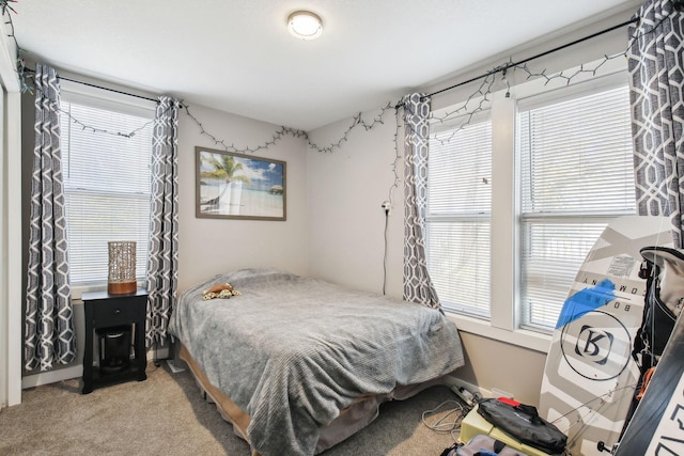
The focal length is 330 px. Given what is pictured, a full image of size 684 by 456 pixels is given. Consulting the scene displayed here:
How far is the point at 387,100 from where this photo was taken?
3066 millimetres

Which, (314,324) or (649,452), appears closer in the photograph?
(649,452)

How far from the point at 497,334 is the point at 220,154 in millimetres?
2991

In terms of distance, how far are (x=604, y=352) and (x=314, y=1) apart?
7.74 ft

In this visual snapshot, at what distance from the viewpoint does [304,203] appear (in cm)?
407

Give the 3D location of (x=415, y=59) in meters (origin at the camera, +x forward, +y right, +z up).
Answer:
(2.33, 0.52, 1.20)

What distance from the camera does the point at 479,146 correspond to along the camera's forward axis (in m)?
2.53

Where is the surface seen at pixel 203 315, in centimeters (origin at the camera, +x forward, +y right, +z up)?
(241, -102, -64)

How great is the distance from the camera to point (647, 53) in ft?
5.49

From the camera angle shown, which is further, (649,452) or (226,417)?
(226,417)

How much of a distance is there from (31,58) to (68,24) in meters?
0.72

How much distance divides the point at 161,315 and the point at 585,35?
3.70 m

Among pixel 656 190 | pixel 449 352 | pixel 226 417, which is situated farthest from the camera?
pixel 449 352

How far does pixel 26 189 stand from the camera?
241 centimetres

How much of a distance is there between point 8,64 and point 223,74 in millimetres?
1257

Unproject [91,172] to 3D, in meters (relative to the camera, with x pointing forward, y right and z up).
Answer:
(2.73, -2.09, 0.46)

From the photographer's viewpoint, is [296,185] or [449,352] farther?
[296,185]

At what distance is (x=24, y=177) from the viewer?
2.42m

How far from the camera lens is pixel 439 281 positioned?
9.05 ft

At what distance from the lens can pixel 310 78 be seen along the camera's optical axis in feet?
8.67

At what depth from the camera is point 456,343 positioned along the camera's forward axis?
7.95 feet

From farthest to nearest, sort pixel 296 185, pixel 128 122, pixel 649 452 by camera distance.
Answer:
1. pixel 296 185
2. pixel 128 122
3. pixel 649 452

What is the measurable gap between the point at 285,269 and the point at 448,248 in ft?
6.46
